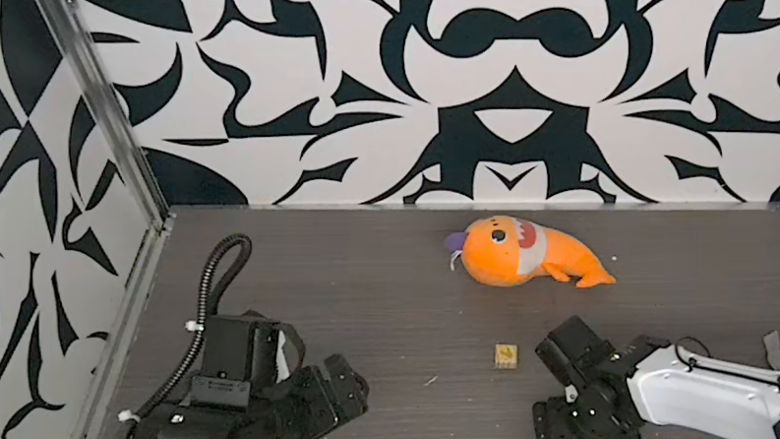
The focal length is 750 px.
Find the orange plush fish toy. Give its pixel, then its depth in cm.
(493, 251), 106.8 cm
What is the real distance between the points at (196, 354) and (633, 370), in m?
0.387
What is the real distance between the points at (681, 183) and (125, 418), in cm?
94.4
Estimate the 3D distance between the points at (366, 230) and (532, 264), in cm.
33.9
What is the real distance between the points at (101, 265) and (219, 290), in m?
0.526
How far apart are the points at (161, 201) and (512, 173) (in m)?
0.597
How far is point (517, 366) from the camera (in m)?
1.033
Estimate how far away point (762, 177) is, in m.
1.242
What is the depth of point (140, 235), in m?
1.269
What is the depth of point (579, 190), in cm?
125.5
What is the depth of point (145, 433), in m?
0.555
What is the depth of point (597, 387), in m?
0.719
